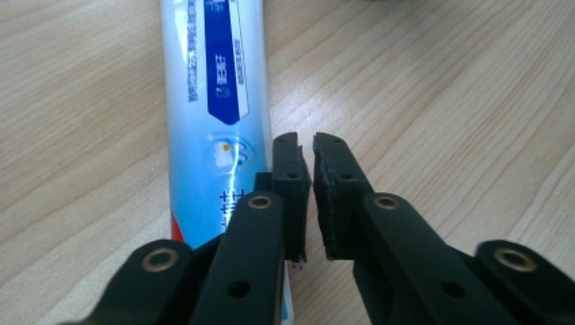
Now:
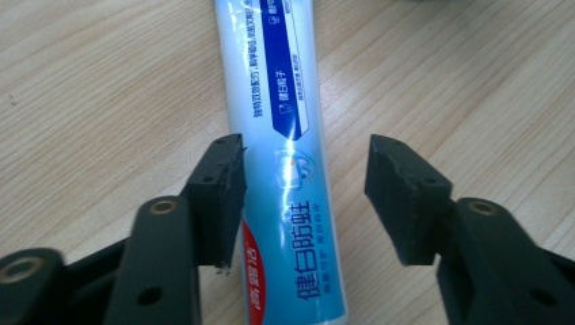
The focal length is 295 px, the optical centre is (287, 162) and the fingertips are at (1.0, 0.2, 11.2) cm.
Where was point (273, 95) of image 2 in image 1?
[210, 79]
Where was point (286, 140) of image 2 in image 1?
[221, 124]
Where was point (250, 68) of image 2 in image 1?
[188, 53]
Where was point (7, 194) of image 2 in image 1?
out of view
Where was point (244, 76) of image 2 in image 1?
[181, 61]
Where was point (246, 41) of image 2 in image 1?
[185, 27]
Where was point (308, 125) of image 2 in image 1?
[248, 109]
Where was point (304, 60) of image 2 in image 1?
[247, 46]
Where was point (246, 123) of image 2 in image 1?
[180, 108]
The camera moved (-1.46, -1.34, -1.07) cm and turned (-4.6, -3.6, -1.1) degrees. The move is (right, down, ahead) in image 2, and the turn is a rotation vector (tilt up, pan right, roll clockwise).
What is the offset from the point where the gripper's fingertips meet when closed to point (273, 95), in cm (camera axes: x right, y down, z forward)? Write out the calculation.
Same point in image 1: (210, 79)
Lens distortion: small
Corrected for the turn = (210, 79) rotated by (4.6, 3.6, 1.1) degrees = (230, 53)
Disparity in x = 230 - 273 = -43 px
Pixels from centre = 230 - 287 = -57 px
Depth = (focal length * move right - pixels from centre * move ahead) / disparity = (295 * (-1.46) - (-57) * (-1.07)) / (-43) = (-430.7 - 60.99) / (-43) = -491.69 / (-43) = 11.4 cm
Right of the camera = (x - centre x) * depth / focal length = (273 - 287) * 11.4 / 295 = -0.5 cm
Down from the camera = (y - centre y) * depth / focal length = (95 - 162) * 11.4 / 295 = -2.6 cm
Offset = (right, down, depth) - fingertips = (-0.5, -2.6, 11.4) - (1.0, 0.2, 11.2) = (-1.5, -2.8, 0.2) cm
Would the fingertips close on that exact spot? no
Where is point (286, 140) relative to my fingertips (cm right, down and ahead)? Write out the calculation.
Same point in image 1: (221, 124)
Lens distortion: small
Corrected for the turn = (221, 124) rotated by (4.6, 3.6, 1.1) degrees = (240, 99)
Disparity in x = 240 - 286 = -46 px
Pixels from centre = 240 - 287 = -47 px
Depth = (focal length * move right - pixels from centre * move ahead) / disparity = (295 * (-1.46) - (-47) * (-1.07)) / (-46) = (-430.7 - 50.29) / (-46) = -480.99 / (-46) = 10.5 cm
Right of the camera = (x - centre x) * depth / focal length = (286 - 287) * 10.5 / 295 = 0.0 cm
Down from the camera = (y - centre y) * depth / focal length = (140 - 162) * 10.5 / 295 = -0.8 cm
Offset = (right, down, depth) - fingertips = (0.0, -0.8, 10.5) - (1.0, 0.2, 11.2) = (-1.0, -1.0, -0.7) cm
Would the fingertips close on that exact spot? maybe
